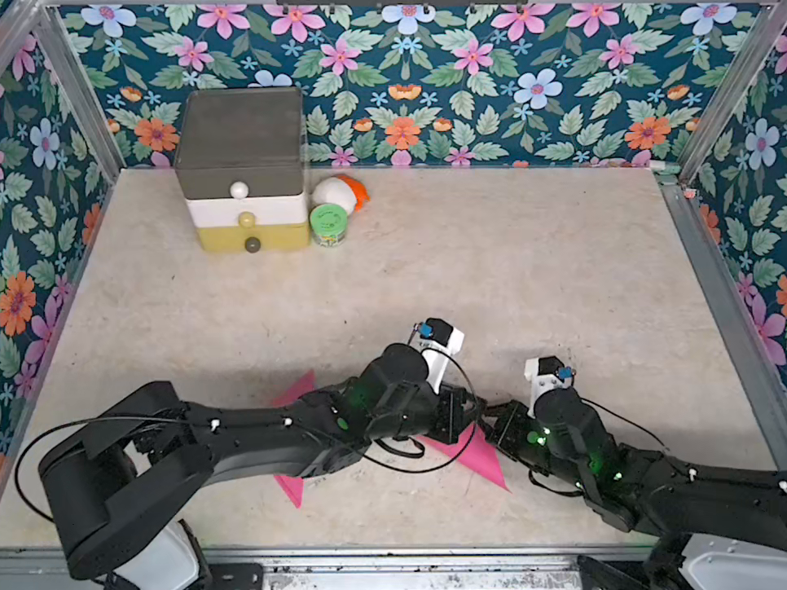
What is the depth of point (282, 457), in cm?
56.3
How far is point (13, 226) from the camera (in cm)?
95.0
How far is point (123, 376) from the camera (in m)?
0.950
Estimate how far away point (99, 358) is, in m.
0.971
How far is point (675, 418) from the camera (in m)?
0.909
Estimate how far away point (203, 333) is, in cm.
100.0
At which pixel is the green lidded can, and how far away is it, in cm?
(329, 223), 107.0 cm
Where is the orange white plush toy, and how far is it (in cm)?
(336, 188), 112.1 cm
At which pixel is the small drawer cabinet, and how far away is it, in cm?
(241, 176), 93.2 cm
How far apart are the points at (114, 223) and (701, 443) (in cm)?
106.2
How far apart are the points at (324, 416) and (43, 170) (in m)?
0.709
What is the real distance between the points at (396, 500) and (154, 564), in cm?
35.8
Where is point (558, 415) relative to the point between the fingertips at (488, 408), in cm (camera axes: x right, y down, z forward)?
5.5, -3.2, -12.6
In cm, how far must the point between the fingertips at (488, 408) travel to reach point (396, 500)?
18.3
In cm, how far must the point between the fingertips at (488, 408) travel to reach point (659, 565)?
25.2
